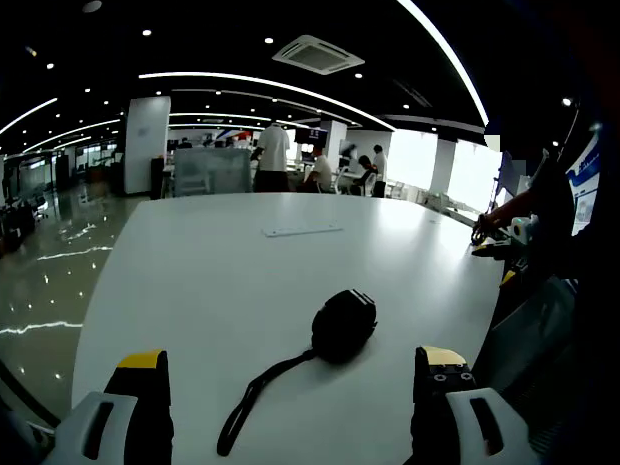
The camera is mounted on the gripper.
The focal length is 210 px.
What's the distance to the spot at (274, 401) from the camera position?
Answer:
About 17.6 cm.
camera-to-spot at (292, 283) minus camera-to-spot at (235, 405)?
Answer:
Estimated 24.5 cm.
So how far away from us is the spot at (339, 134) in this picture?
Answer:
About 629.6 cm from the camera.
is the camera less than 71 cm away from the spot at (176, 182)
Answer:
no
Is the distance from the camera to the spot at (152, 120) greater than the distance to the spot at (227, 179)?
Answer:
yes
